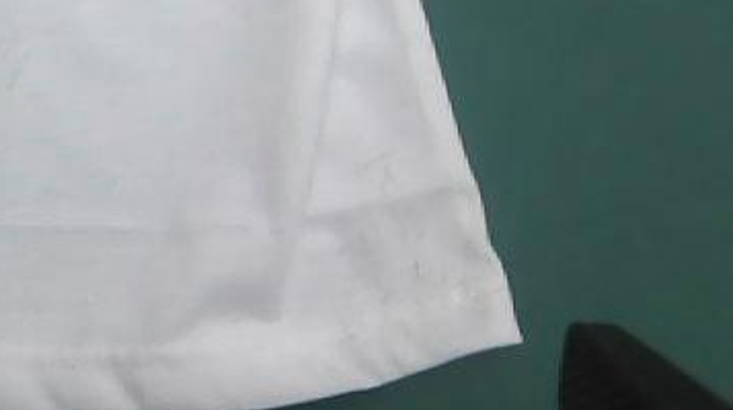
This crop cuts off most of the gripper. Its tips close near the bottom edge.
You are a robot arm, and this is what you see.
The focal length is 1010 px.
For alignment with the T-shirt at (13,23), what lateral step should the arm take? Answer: left 76 mm
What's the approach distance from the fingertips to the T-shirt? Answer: 203 mm
